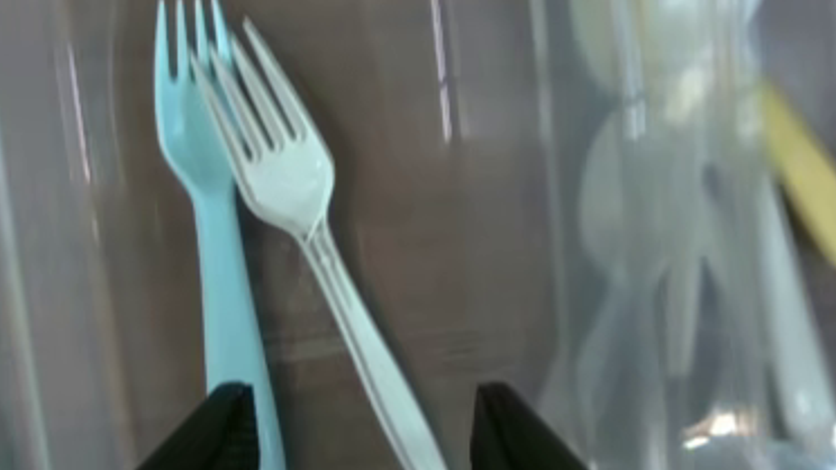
- tool tip to the blue fork @ (194, 149), distance please
In centimetres, please. Tell me briefly.
- About 13.6 cm.
